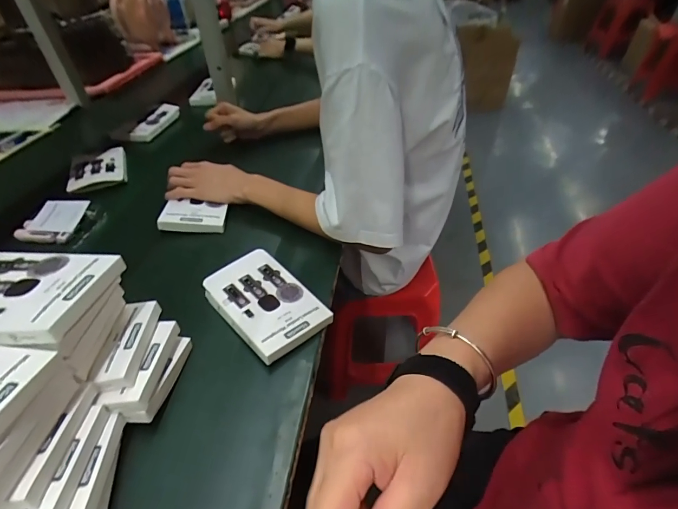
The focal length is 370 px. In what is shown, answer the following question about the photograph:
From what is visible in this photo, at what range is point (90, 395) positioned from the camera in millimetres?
352

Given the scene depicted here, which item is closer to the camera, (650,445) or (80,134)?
(650,445)

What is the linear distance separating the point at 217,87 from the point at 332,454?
940mm

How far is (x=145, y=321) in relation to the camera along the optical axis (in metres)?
0.410

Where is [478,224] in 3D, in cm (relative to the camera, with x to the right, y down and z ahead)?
(72.3, -15.2, 190.9)

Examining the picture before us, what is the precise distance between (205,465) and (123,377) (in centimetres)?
11.7

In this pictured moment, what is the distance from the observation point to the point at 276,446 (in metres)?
0.373

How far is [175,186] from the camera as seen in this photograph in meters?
0.646

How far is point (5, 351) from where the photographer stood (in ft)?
1.007

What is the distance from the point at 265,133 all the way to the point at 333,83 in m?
0.394

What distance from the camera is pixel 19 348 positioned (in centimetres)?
30.8

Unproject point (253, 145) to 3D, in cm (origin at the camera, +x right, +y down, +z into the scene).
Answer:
(-19.8, -25.3, 85.7)

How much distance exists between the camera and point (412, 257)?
77.1 centimetres

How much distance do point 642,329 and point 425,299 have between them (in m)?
0.668

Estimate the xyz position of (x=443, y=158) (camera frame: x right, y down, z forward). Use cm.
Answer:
(19.3, -17.7, 68.1)

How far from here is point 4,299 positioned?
13.19 inches

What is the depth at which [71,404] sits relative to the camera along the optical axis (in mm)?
332

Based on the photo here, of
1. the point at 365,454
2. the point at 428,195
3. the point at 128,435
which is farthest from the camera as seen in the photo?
the point at 428,195

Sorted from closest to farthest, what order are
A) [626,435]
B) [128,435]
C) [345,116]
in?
1. [626,435]
2. [128,435]
3. [345,116]

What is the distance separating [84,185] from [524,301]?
2.517 feet

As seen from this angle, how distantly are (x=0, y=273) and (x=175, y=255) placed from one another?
0.954ft

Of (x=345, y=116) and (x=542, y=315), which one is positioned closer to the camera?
(x=542, y=315)
